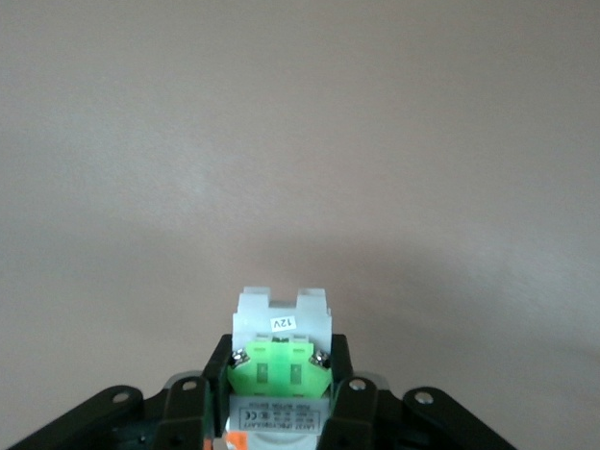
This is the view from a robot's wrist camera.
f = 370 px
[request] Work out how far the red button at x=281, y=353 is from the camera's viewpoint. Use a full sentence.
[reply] From the lens, the red button at x=281, y=353 is about 133 millimeters away.
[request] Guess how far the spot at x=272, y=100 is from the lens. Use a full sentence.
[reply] The distance between the lens and the spot at x=272, y=100 is 304 millimeters.
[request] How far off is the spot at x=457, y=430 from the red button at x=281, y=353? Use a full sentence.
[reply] A string stretched from the red button at x=281, y=353 to the spot at x=457, y=430 would measure 62 millimeters.
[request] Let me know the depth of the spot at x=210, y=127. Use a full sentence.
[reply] The spot at x=210, y=127 appears at a camera distance of 305 millimeters.
